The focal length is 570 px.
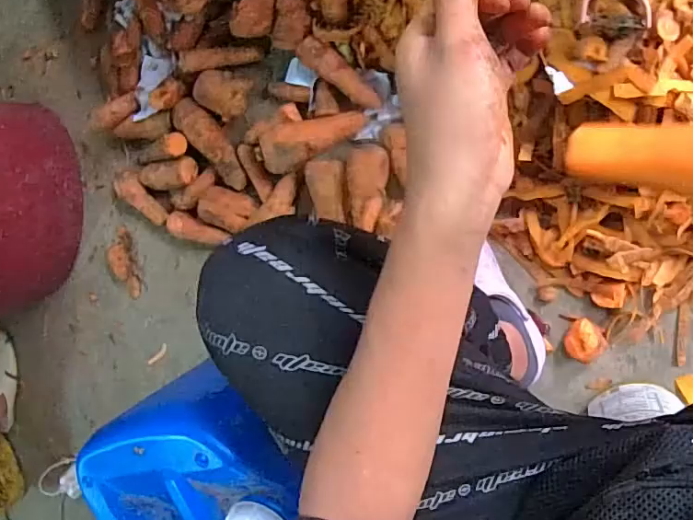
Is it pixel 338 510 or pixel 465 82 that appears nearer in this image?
pixel 465 82

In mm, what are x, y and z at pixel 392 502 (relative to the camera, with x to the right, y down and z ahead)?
(21, 135, 296)

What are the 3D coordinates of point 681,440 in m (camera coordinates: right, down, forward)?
(0.199, 0.109, 0.286)

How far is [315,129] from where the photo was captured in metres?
0.698

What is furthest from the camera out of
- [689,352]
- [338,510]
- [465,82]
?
[689,352]

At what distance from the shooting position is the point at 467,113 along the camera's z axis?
23.7cm

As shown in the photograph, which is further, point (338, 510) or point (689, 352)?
point (689, 352)

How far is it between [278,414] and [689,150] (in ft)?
0.875

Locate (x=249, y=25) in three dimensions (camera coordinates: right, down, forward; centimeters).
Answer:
(-13.4, -29.1, 66.4)

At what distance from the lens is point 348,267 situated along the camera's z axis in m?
0.370

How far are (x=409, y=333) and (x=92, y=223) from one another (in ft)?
2.690

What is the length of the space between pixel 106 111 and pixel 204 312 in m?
0.595

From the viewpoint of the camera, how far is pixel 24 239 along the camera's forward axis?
842mm

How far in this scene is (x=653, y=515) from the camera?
0.865 ft

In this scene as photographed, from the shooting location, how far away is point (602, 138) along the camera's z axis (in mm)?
235

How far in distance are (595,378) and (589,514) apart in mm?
414

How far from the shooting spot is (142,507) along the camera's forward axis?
0.563 meters

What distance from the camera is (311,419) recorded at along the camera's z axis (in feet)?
1.084

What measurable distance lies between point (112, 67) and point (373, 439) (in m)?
0.783

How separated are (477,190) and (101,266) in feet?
2.787

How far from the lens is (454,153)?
9.50 inches

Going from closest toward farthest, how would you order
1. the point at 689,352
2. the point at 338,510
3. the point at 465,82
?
the point at 465,82, the point at 338,510, the point at 689,352
